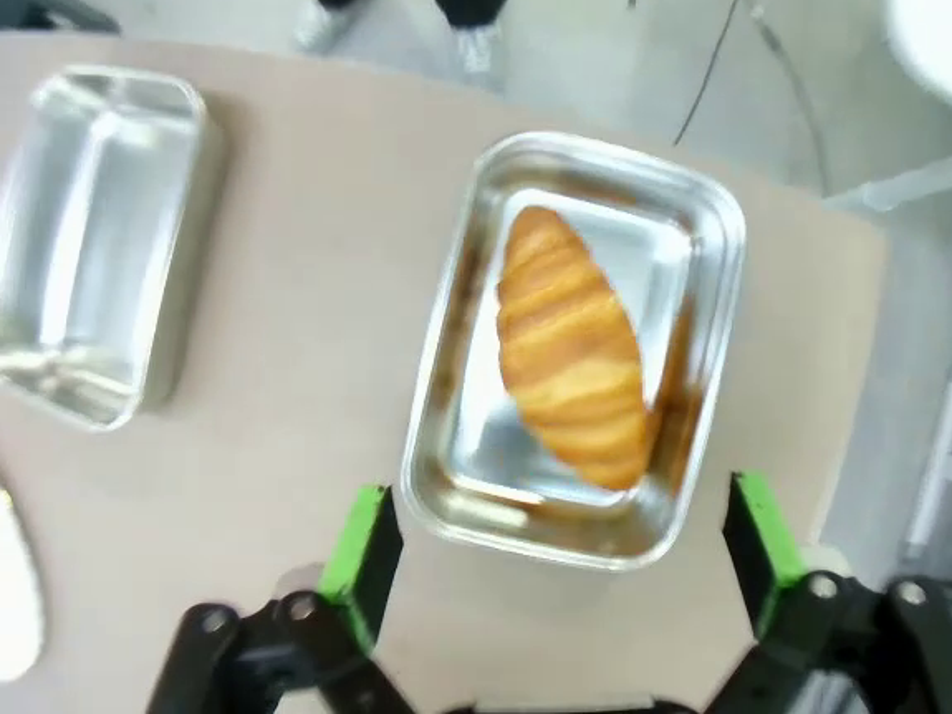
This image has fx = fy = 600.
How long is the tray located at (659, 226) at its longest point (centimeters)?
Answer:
19 centimeters
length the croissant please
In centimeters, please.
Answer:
13 centimeters
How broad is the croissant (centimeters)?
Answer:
6 centimeters
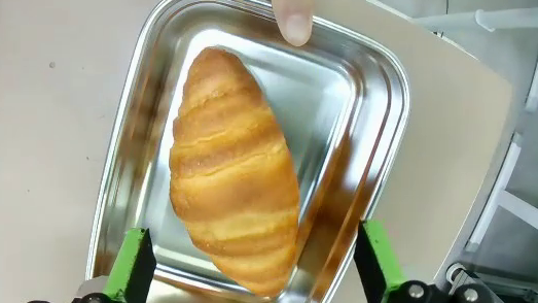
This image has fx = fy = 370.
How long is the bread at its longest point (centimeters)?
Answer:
12 centimeters
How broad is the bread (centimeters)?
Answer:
6 centimeters
